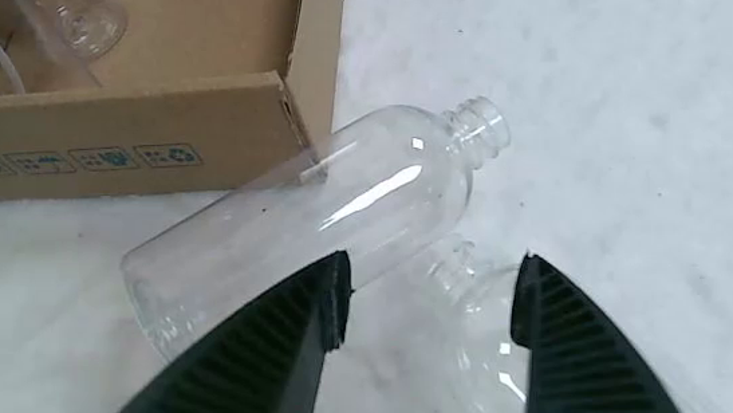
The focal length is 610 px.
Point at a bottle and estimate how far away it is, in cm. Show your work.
Position in the image: (382, 189)
Opposite edges: (144, 327), (502, 120)
Span in pixels = √((502 − 144)² + (327 − 120)²) = 414 px
Real span ≈ 13.5 cm
Depth = focal length × real span / span in pixels = 610 × 13.5 / 414 = 19.9 cm
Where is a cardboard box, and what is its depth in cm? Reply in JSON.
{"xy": [219, 79], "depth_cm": 16.9}
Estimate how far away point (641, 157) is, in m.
0.194
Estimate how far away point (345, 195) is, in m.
0.203
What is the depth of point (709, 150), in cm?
19.1
